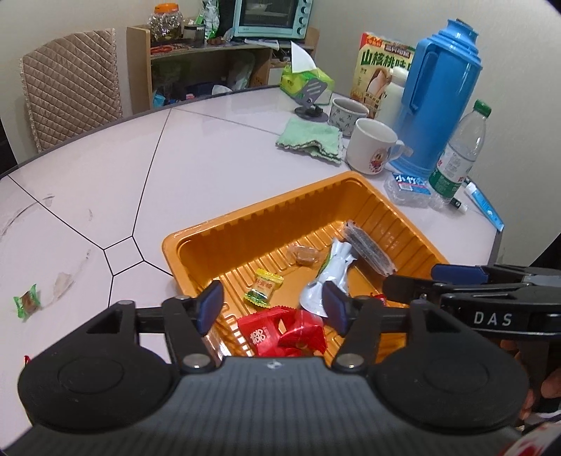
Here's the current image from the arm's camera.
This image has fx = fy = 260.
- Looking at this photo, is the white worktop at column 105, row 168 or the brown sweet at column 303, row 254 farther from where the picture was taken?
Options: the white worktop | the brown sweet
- the white worktop
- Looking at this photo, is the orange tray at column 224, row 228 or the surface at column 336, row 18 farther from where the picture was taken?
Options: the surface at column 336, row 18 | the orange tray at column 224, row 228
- the surface at column 336, row 18
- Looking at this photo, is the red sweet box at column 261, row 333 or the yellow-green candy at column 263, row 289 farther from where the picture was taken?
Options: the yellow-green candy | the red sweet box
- the yellow-green candy
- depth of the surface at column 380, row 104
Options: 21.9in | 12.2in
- 21.9in
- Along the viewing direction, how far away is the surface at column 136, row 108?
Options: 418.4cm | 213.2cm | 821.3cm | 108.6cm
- 108.6cm
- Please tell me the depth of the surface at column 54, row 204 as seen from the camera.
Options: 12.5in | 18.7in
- 12.5in
